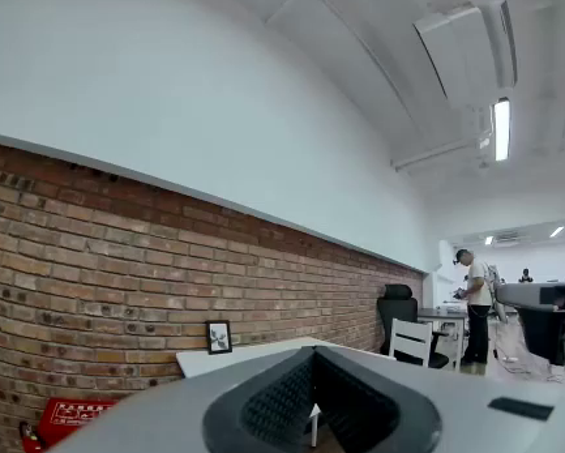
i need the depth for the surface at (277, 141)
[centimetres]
112.4 centimetres.

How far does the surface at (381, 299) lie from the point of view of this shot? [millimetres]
1767 millimetres.

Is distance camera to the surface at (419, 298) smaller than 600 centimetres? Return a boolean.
True

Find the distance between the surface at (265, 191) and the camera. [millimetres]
1007 millimetres.

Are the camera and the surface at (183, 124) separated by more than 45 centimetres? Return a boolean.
True

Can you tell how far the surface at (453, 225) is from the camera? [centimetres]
293.1 centimetres.

